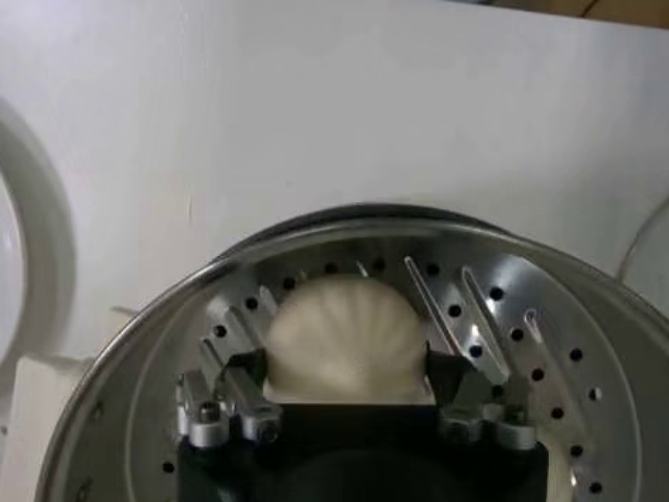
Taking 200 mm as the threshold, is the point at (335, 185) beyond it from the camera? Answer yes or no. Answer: Yes
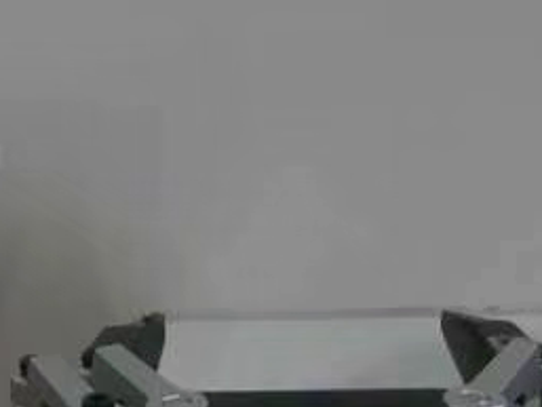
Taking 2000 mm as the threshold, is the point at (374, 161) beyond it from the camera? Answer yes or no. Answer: No
